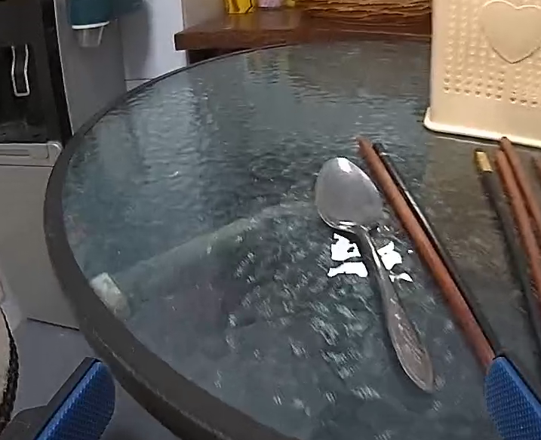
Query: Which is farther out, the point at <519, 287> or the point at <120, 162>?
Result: The point at <120, 162>
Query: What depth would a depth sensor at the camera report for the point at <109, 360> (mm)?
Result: 189 mm
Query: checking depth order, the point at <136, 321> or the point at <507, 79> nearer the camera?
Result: The point at <136, 321>
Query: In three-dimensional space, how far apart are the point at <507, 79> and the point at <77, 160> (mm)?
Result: 360 mm
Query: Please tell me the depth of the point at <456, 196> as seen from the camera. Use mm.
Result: 281 mm
